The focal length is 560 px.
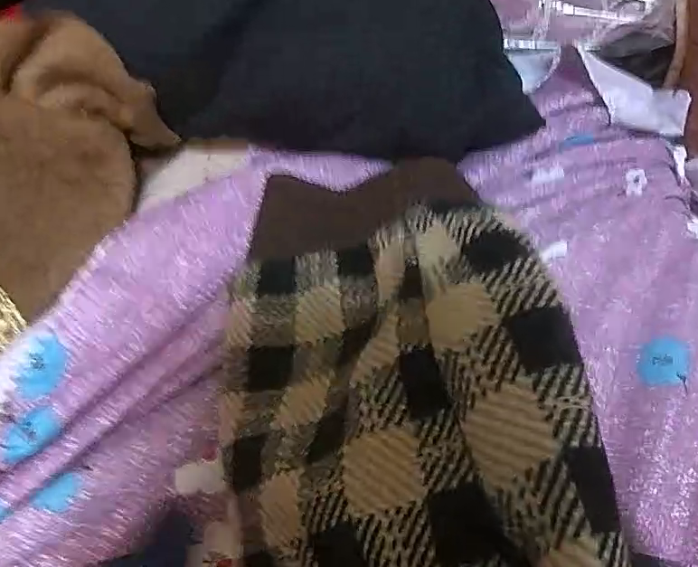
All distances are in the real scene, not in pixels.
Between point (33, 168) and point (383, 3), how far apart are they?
0.169 metres

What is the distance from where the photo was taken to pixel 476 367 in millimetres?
90

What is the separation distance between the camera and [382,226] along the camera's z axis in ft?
0.495

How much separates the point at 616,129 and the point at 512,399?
0.699 ft

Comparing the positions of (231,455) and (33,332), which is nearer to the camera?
(231,455)

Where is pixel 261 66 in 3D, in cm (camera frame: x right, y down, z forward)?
(-3.6, -8.9, 21.3)

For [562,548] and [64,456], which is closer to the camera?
[562,548]

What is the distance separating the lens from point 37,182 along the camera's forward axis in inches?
8.81

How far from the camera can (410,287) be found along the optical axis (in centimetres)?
12.1

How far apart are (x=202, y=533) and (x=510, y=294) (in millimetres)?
110

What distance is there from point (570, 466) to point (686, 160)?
263mm

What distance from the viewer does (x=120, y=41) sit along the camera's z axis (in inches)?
8.10

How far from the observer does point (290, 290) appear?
153mm

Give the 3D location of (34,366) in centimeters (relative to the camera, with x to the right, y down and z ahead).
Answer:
(-10.8, 2.5, 16.6)

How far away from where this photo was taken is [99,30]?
203 mm

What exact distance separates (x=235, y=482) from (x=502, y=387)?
71mm

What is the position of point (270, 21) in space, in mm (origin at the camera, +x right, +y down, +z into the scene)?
(-33, -108, 209)

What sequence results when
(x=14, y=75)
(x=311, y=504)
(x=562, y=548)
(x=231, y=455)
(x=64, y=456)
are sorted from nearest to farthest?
(x=562, y=548) < (x=311, y=504) < (x=231, y=455) < (x=64, y=456) < (x=14, y=75)

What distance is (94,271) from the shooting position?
18.6 cm

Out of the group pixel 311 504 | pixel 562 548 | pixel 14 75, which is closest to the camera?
pixel 562 548

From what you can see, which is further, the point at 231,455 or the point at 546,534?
the point at 231,455

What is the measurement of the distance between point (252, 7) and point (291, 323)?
14.1 centimetres

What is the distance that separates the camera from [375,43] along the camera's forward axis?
0.210 m
